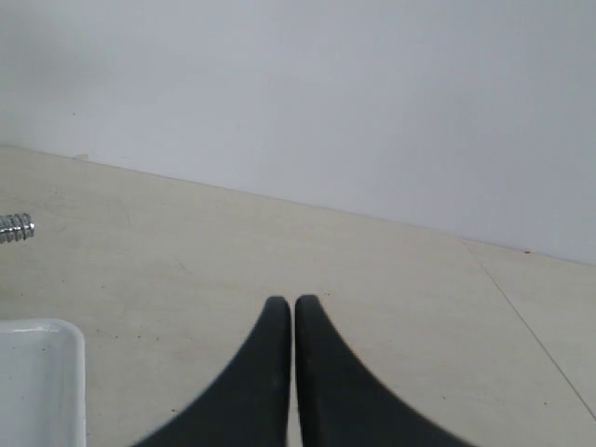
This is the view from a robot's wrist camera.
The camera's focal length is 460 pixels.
(1) Give me the fingertip distance to the tray located at (37, 372). Use inches. Answer in JSON.
Solution: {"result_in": 11.8}
(2) Which way, and how far, should the hand shift sideways to be centered on the bar located at (16, 227)? Use inches. Answer in JSON. Positive means right.
Solution: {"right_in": -9.5}
(3) how far is the bar located at (16, 227) in front of gripper along the direction its pointing
Use inches. Answer in JSON.
Solution: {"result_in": 10.7}
